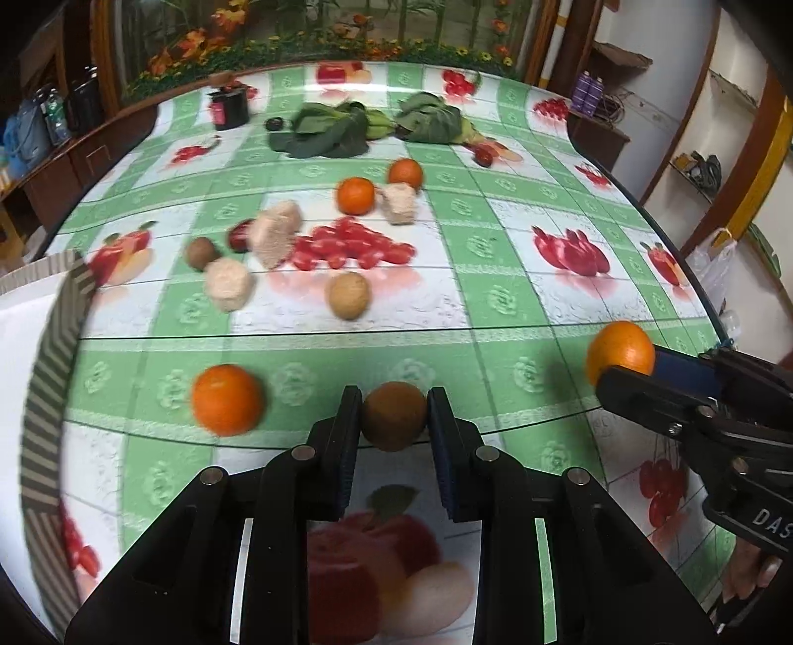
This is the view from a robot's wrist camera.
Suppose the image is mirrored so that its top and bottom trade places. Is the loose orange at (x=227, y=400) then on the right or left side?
Left
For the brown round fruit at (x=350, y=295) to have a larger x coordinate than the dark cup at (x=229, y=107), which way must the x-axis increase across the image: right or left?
Right
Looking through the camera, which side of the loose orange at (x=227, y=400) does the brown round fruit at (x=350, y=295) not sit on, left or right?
Left
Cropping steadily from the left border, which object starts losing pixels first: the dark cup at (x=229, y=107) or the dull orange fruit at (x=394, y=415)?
The dark cup
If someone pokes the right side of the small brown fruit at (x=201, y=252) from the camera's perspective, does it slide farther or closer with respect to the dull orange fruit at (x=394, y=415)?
Farther
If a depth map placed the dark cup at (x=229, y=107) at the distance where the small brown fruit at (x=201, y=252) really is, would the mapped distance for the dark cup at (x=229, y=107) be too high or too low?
Too low
